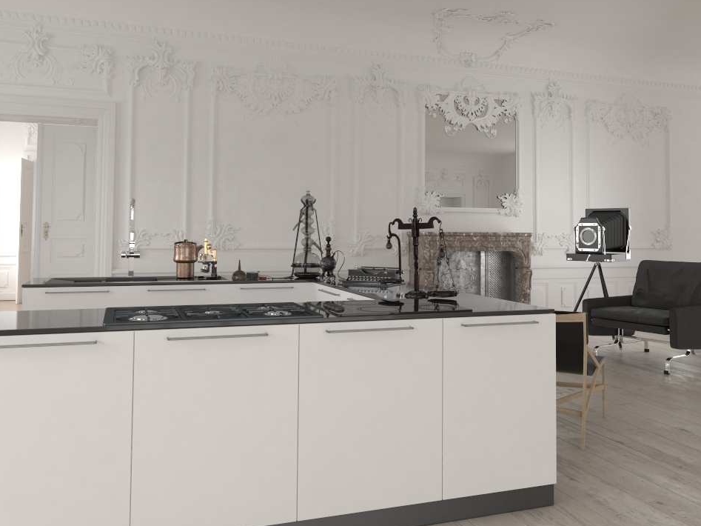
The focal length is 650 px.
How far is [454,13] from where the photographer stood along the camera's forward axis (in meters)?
7.47

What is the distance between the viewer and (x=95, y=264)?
7009 millimetres

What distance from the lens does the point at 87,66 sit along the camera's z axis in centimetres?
685

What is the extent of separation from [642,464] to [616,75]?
7.01 m

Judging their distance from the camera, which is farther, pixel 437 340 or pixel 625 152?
pixel 625 152

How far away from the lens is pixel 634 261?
935 cm

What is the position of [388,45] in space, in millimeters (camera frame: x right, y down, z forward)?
(478, -2695, 7924)

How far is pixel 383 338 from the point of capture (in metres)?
2.74

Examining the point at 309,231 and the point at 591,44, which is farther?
the point at 591,44

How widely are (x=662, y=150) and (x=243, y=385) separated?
8.76 meters

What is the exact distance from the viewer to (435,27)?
25.9 feet

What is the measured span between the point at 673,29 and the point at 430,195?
3.71 meters

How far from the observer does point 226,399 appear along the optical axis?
8.34 feet

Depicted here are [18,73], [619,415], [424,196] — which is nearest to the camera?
[619,415]

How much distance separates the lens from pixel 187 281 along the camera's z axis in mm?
4467

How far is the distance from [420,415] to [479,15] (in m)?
6.05

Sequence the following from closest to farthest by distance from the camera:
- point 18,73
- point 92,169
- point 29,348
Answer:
point 29,348
point 18,73
point 92,169

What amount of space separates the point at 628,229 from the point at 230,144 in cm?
456

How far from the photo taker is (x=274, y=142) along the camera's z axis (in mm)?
7565

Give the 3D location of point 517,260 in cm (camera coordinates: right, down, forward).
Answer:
(212, -4, 828)

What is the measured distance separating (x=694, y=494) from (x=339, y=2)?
19.4ft

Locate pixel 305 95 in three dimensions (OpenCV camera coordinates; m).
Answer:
(-0.54, -1.99, 7.64)

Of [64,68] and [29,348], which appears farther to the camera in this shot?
[64,68]
